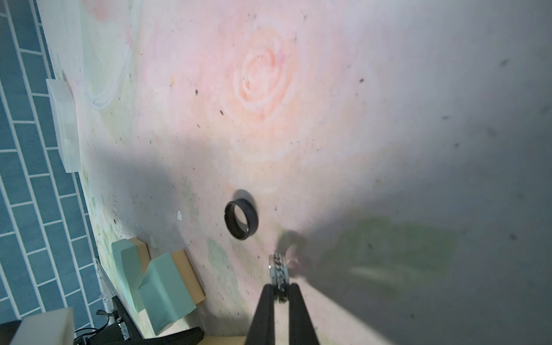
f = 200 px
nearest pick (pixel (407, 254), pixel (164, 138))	pixel (407, 254)
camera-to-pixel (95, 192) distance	429 mm
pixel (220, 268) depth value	155 mm
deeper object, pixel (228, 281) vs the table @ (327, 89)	pixel (228, 281)
